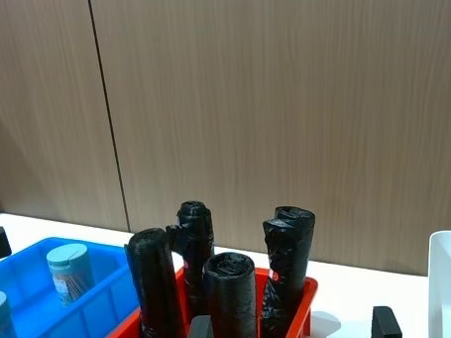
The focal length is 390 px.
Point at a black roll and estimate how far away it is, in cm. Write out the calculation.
Location: (161, 334)
Endpoints: (139, 298), (176, 293)
Size in pixels = √((176 - 139)² + (298 - 293)²) = 37 px
Actual size ≈ 3.6 cm
Depth = focal length · actual size / size in pixels = 390 · 3.6 / 37 = 37.9 cm
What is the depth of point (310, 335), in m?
0.489
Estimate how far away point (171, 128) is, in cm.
66.0
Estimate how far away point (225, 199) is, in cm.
67.7
